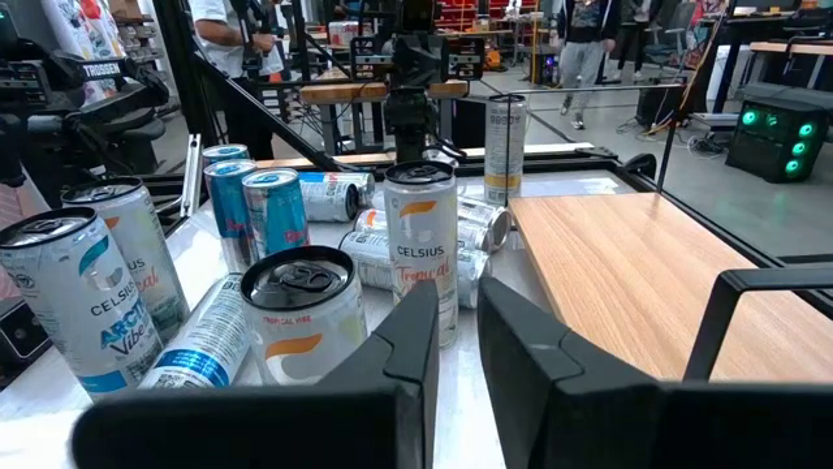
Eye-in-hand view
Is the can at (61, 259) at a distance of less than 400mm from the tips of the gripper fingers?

yes

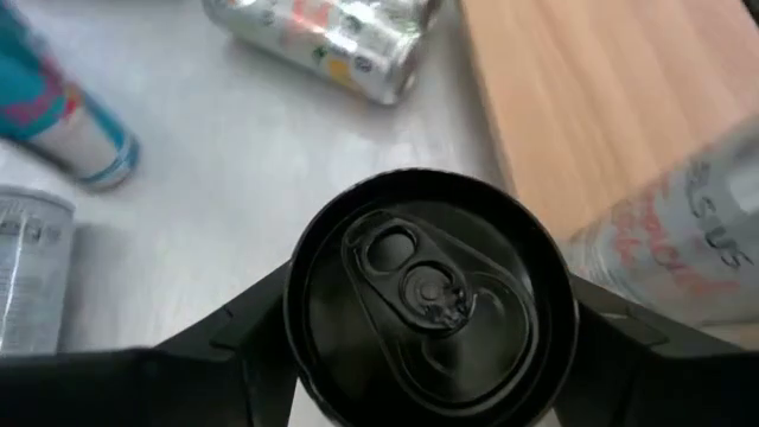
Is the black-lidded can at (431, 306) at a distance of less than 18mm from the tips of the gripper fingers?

no

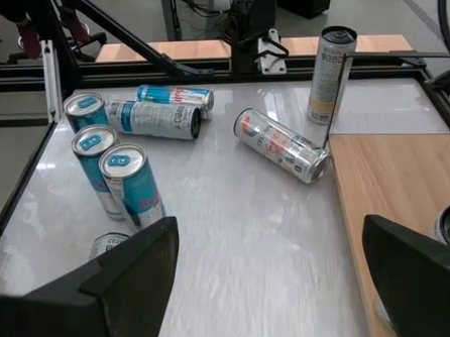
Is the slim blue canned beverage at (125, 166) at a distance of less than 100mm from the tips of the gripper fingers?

no

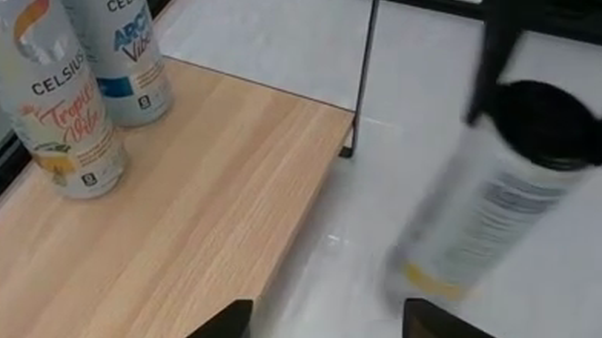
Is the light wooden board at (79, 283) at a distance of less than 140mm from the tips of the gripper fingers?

no

